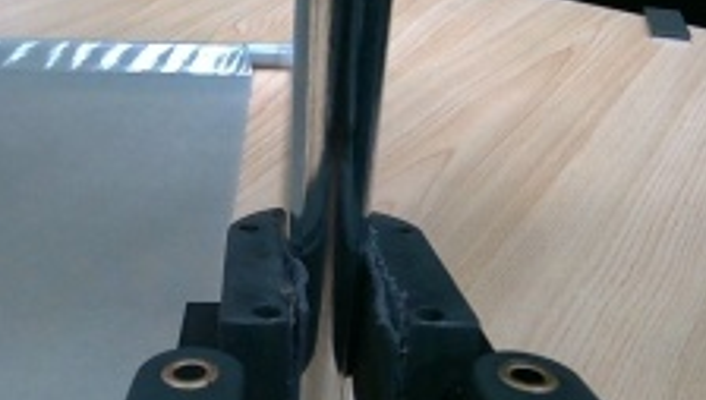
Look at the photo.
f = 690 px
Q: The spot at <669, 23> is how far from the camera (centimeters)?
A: Roughly 45.2 centimetres
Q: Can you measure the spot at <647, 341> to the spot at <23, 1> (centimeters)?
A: Roughly 38.6 centimetres
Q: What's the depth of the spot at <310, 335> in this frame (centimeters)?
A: Roughly 9.1 centimetres
